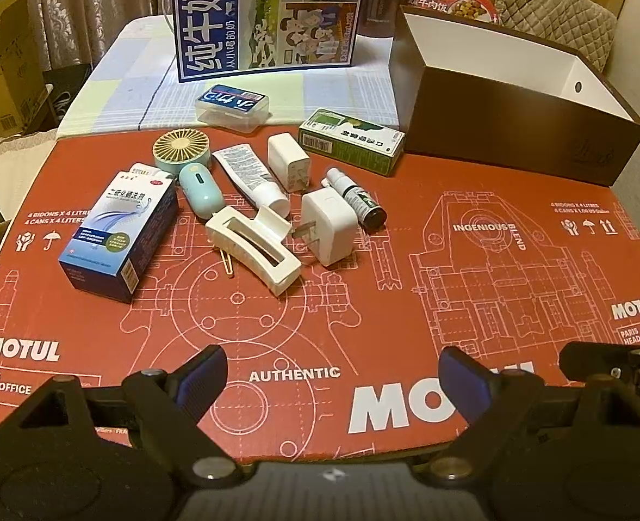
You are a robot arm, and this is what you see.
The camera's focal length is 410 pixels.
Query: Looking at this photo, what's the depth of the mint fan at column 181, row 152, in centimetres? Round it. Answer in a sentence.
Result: The distance between the lens and the mint fan at column 181, row 152 is 40 cm.
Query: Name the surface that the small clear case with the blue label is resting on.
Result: the plaid cloth
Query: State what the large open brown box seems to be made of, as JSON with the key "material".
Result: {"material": "cardboard"}
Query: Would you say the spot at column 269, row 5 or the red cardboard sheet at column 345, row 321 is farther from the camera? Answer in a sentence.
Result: Of the spot at column 269, row 5 and the red cardboard sheet at column 345, row 321, the one sitting further away is the spot at column 269, row 5.
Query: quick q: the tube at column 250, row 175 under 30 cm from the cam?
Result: no
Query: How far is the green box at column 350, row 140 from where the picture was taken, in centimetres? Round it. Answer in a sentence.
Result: The distance between the lens and the green box at column 350, row 140 is 44 cm.
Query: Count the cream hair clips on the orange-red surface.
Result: one
